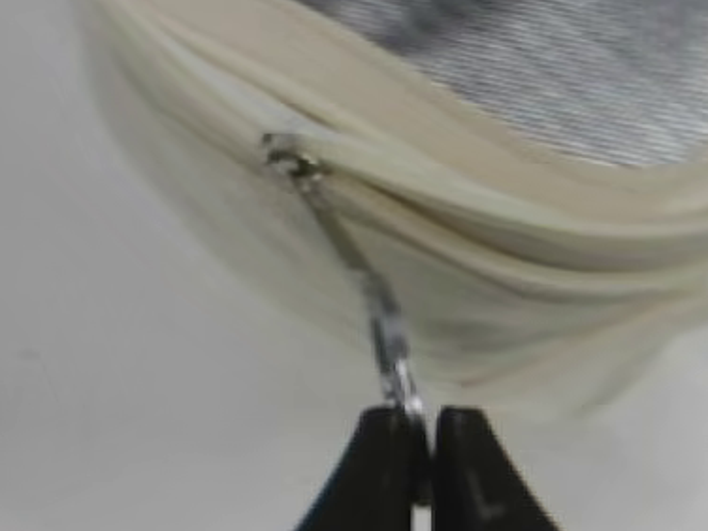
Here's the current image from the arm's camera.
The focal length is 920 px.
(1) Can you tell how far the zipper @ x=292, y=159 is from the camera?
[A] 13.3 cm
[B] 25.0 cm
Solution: A
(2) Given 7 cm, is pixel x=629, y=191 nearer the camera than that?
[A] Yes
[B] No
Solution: B
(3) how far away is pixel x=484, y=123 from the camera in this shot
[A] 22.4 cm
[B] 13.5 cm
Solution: B
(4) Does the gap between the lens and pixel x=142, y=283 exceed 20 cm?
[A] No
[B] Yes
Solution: B
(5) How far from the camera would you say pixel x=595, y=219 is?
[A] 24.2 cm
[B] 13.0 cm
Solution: B
